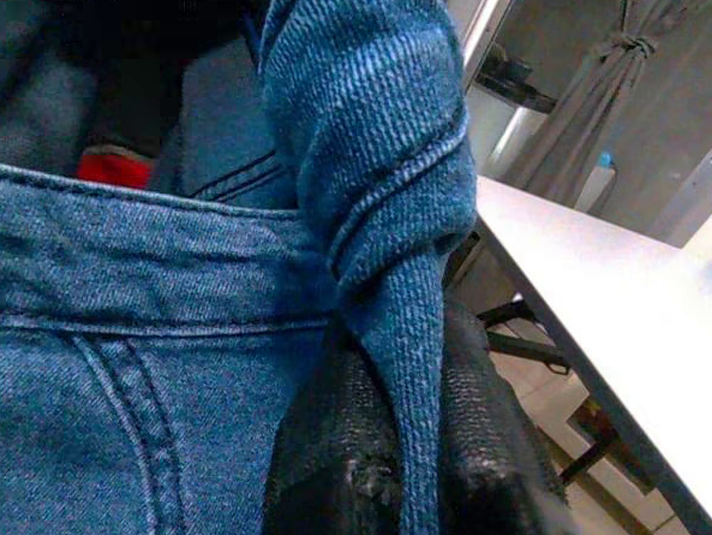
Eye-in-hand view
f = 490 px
[INFO] farther object (point x=52, y=366 | point x=408, y=411): Point x=52, y=366
[INFO] shallower of point x=458, y=184 and point x=662, y=421: Point x=458, y=184
[INFO] point x=228, y=348-point x=360, y=342 closer to camera: Point x=360, y=342
[INFO] point x=54, y=326 depth estimate: 3.4in
[INFO] spatial distance point x=408, y=411 to point x=662, y=421: 13.9in
